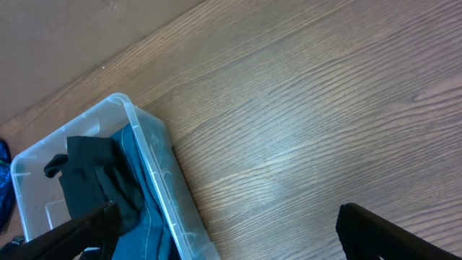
what's the forward distance to the denim @ (146, 243) from the fingertips along the approach axis
Measure in centimetres. Answer in a sentence. The forward distance from the fingertips along the approach axis to the denim @ (146, 243) is 21.5 cm.
how far till the fingertips are even with the black garment @ (97, 180)
Measure in centimetres. Answer in a sentence. Along where the gripper points, the separation between its tips and the black garment @ (97, 180) is 25.3 cm.
Please state the horizontal and vertical adjustment that aligns the gripper's axis with the denim @ (146, 243). Measure in centimetres. Answer in a sentence. For a straight-on approach to the denim @ (146, 243), shift the end effector 14.5 cm left and 28.0 cm down.
In order to align with the black garment @ (97, 180), should the arm translate left or right? Answer in a sentence. In this image, the black garment @ (97, 180) sits on the gripper's left.
